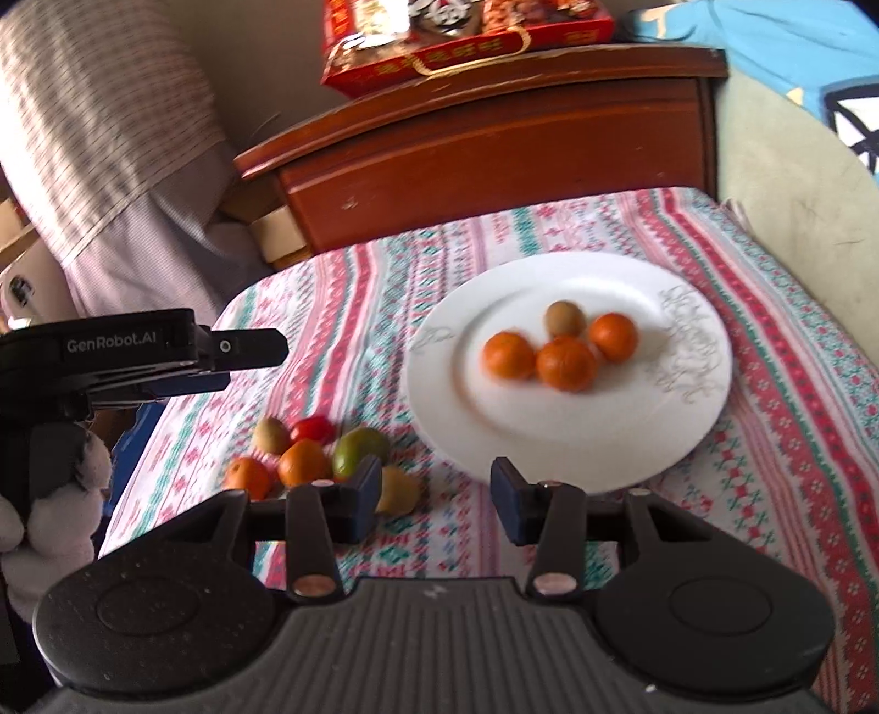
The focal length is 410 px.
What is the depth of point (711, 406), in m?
0.175
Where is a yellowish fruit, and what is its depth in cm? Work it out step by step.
Location: (398, 489)
Opposite edges: (397, 518), (405, 471)
Size in pixels = sqrt((405 - 397)^2 + (518 - 471)^2) = 48 px
True size: about 2.4 cm
Distance from the camera = focal length * true size / size in pixels = 410 * 2.4 / 48 = 20.5 cm
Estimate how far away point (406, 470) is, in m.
0.224
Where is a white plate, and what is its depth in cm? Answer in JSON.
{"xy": [549, 433], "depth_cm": 21.0}
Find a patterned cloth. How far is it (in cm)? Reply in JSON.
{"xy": [769, 439], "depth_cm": 15.9}
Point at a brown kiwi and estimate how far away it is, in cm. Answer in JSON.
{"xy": [564, 318], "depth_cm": 23.8}
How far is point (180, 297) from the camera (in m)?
0.530
